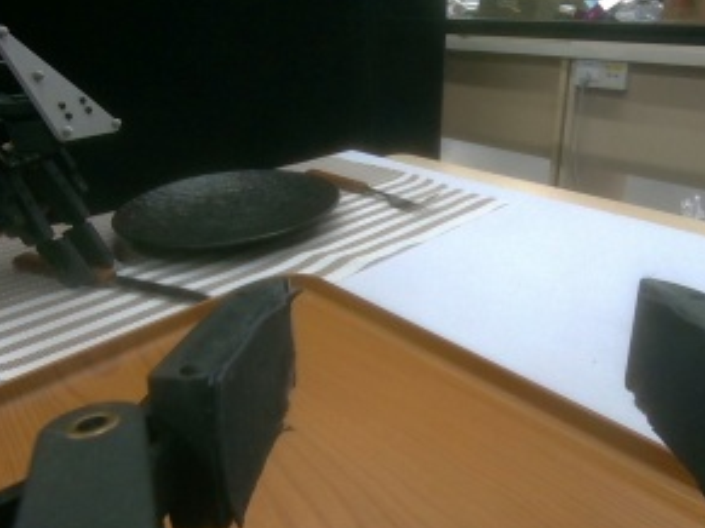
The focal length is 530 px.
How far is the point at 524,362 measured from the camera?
29.9 centimetres

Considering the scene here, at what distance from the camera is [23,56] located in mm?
363

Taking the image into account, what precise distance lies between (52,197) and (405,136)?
620 millimetres

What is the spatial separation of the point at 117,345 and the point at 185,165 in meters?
0.40

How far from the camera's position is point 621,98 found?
3.863 feet

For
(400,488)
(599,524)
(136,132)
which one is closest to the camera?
(599,524)

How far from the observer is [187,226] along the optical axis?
50.8 centimetres

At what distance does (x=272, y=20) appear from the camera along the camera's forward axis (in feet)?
2.32

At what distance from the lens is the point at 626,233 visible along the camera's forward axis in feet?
1.49

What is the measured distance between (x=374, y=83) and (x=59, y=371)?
0.67 m

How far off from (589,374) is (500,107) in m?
1.26

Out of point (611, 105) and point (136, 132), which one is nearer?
point (136, 132)

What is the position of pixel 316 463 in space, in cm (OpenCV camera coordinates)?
(-1.6, 9.1, 23.9)

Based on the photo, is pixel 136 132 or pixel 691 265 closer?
pixel 691 265

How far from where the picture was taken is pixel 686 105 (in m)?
1.08

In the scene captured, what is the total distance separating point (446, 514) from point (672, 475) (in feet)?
0.33

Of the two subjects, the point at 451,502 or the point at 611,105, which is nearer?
the point at 451,502

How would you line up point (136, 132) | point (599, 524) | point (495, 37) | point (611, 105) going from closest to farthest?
point (599, 524) → point (136, 132) → point (611, 105) → point (495, 37)

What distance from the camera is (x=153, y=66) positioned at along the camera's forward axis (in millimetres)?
633

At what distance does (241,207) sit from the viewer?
1.786ft

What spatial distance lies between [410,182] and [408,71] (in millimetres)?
358

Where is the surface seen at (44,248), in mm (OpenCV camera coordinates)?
(-221, -11, 407)

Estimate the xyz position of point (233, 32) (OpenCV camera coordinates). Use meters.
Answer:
(-0.145, -0.288, 0.680)
